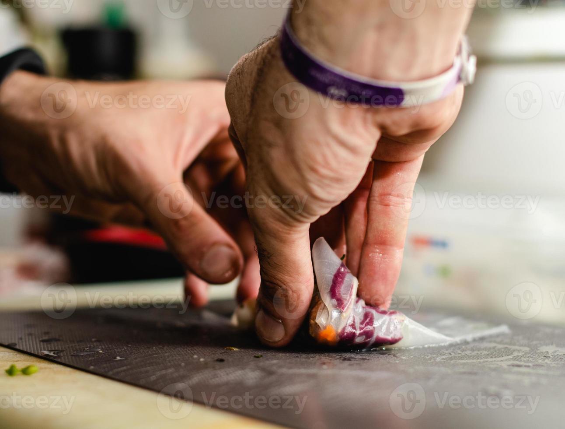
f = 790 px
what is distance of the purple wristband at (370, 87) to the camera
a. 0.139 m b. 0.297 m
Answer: b
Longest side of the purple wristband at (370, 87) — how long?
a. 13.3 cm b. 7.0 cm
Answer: b
